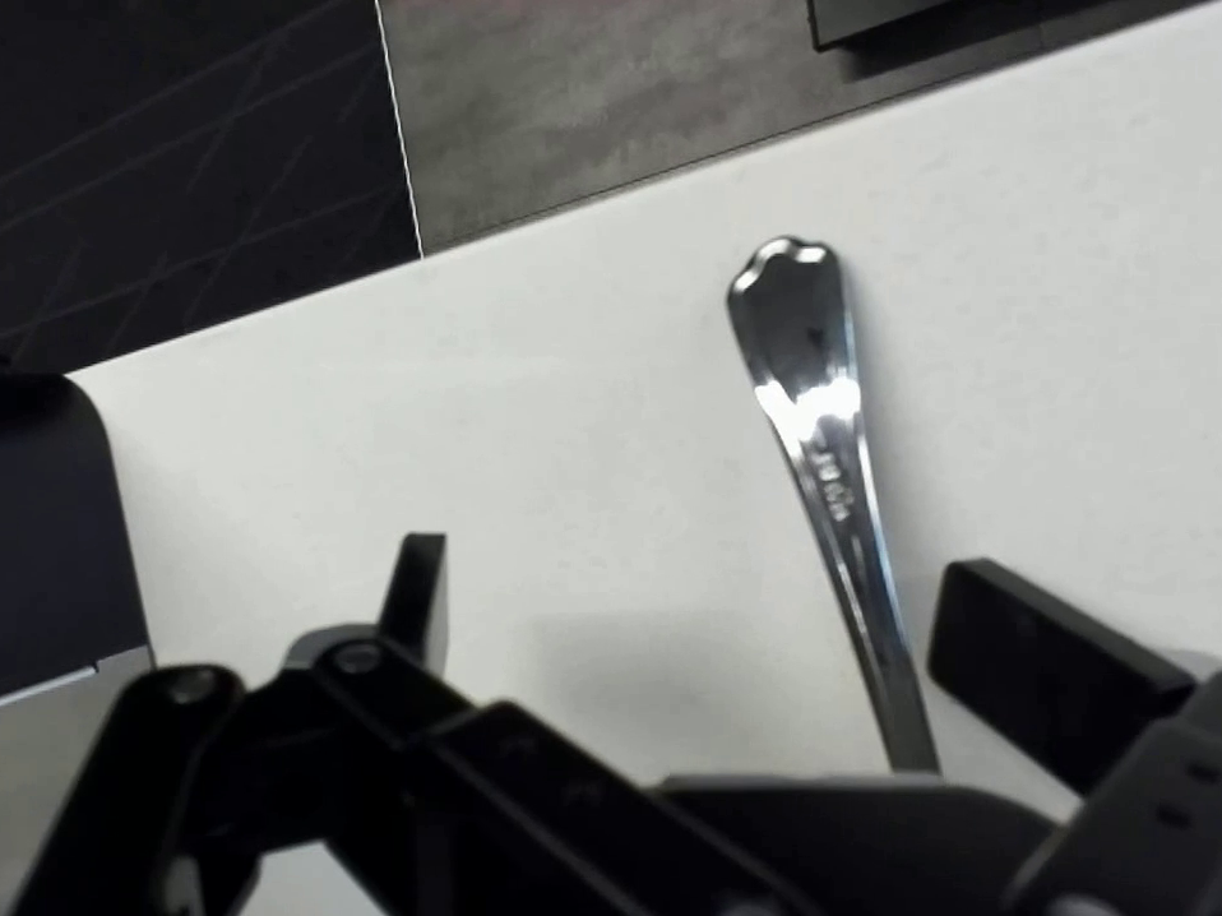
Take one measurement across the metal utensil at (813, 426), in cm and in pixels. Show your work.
Actual size ~ 8.6 cm
Edges: (773, 239), (878, 731)
Size in the image = sqrt((878 - 773)**2 + (731 - 239)**2) = 503 px
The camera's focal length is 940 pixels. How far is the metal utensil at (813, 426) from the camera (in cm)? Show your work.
Distance = focal length * actual size / size in the image = 940 * 8.6 / 503 = 16.1 cm
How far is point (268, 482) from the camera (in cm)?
23.5
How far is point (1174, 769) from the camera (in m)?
0.089
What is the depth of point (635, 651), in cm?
18.7
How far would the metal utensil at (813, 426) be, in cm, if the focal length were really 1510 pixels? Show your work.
Distance = focal length * actual size / size in the image = 1510 * 8.6 / 503 = 25.8 cm
